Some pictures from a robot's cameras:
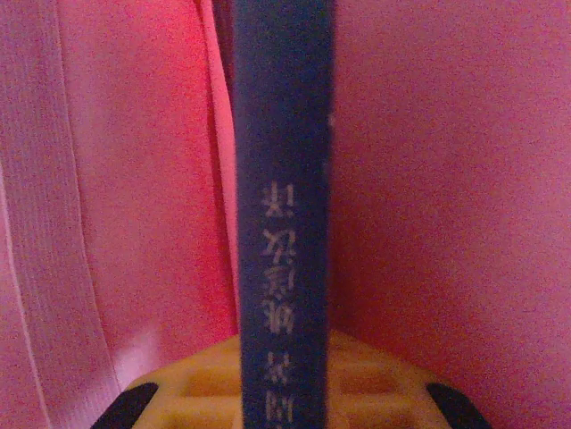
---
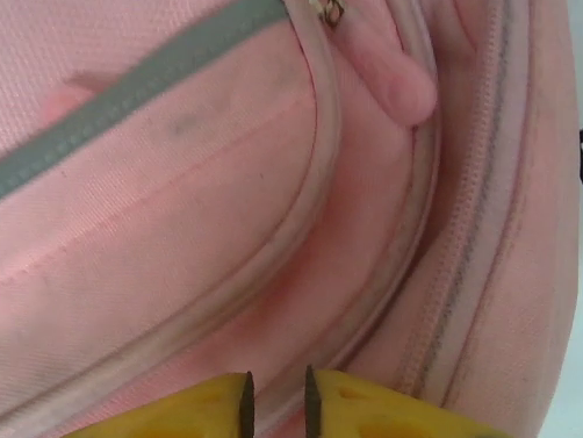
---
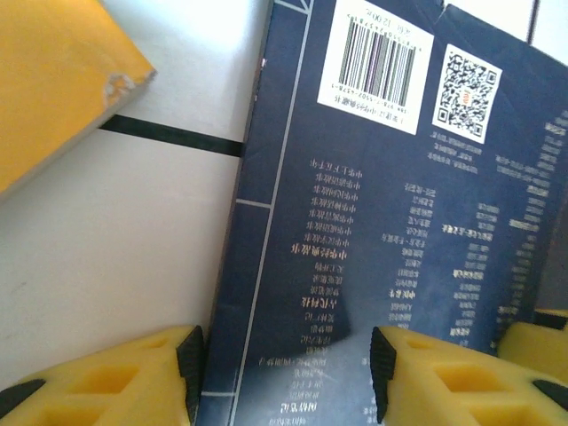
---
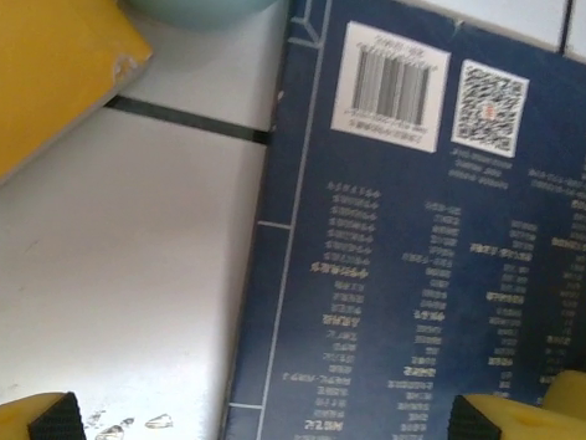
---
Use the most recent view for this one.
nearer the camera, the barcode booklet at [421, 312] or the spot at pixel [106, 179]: The spot at pixel [106, 179].
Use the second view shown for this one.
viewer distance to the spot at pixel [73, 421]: 10.4 centimeters.
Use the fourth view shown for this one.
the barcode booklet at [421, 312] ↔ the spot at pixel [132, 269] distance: 9.0 centimeters.
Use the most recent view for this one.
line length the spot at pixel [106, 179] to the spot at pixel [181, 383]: 5.8 centimeters.
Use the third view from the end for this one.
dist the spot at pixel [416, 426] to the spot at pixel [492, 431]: 1.1 centimeters.
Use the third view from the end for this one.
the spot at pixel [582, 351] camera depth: 13.7 centimeters.
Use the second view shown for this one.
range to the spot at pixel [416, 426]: 7.0 centimeters.
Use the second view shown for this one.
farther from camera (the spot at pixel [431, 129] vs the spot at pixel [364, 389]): The spot at pixel [431, 129].
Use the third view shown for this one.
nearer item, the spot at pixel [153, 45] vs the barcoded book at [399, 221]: The spot at pixel [153, 45].
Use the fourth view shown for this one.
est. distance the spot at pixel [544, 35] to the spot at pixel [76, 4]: 15.5 centimeters.
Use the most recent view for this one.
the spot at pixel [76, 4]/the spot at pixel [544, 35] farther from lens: The spot at pixel [544, 35].
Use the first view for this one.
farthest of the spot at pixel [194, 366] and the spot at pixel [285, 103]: The spot at pixel [194, 366].
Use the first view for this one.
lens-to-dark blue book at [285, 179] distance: 4.1 centimeters.
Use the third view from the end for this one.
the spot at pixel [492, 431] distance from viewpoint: 6.7 centimeters.
